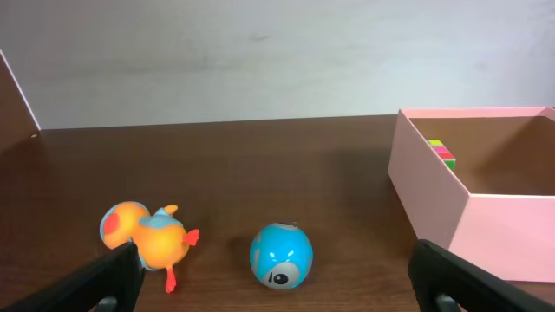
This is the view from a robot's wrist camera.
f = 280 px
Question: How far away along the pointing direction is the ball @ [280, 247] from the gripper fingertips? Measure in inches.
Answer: about 4.5 inches

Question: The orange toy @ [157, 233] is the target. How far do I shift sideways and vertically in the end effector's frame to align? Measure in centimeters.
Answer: 11.7 centimeters left / 11.5 centimeters down

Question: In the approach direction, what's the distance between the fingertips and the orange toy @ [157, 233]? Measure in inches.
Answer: about 5.5 inches

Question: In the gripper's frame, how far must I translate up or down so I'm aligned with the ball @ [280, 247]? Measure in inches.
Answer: 4.2 inches down

